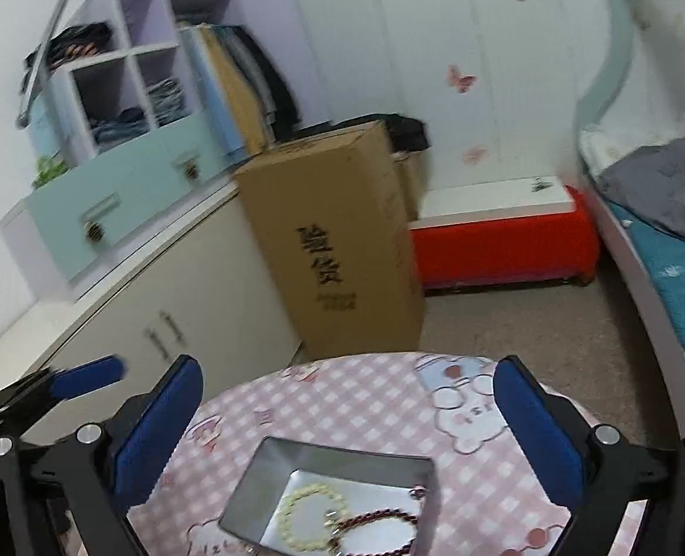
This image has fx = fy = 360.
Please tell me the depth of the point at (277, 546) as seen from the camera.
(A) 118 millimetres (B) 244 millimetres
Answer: (B)
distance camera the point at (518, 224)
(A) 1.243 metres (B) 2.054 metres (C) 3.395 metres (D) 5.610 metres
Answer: (A)
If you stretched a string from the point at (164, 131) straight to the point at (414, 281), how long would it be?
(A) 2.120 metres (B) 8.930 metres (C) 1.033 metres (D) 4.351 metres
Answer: (C)
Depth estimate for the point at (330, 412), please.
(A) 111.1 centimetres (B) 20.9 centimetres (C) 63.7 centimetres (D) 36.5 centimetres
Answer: (D)
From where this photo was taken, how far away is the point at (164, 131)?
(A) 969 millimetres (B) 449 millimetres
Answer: (A)
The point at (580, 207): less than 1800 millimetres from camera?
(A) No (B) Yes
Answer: (B)
